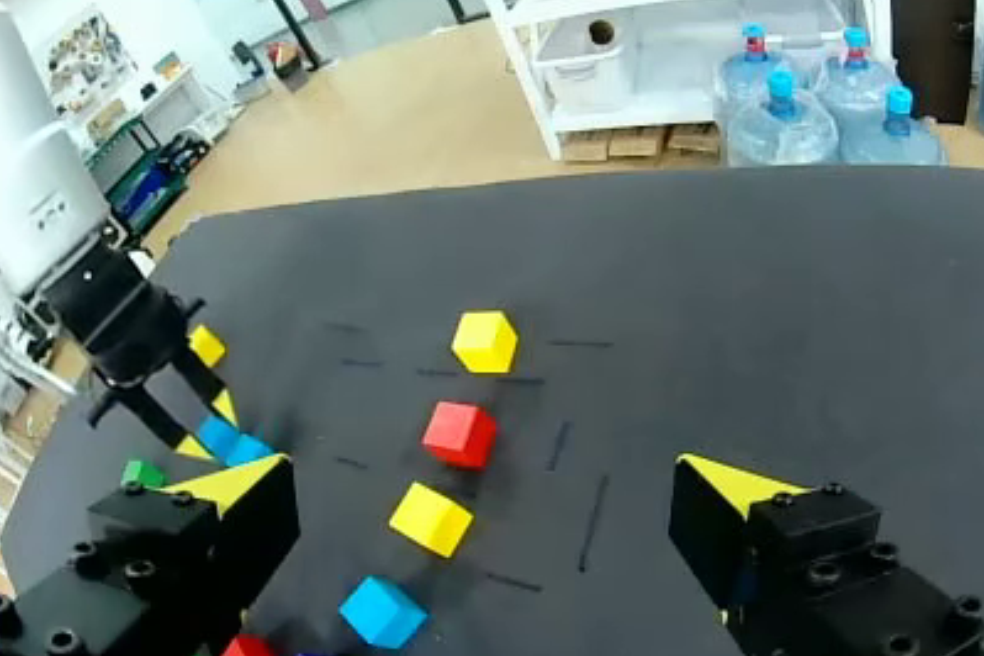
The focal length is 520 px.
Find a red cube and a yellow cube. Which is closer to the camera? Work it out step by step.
Red cube: at (462, 432), depth ~ 29.7 cm
Yellow cube: at (427, 519), depth ~ 26.6 cm
Depths: 26.6 < 29.7
Answer: yellow cube
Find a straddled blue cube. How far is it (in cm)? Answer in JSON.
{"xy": [378, 607], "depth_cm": 23.5}
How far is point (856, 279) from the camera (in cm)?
28.8
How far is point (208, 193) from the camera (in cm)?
331.5
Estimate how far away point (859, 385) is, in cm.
24.5
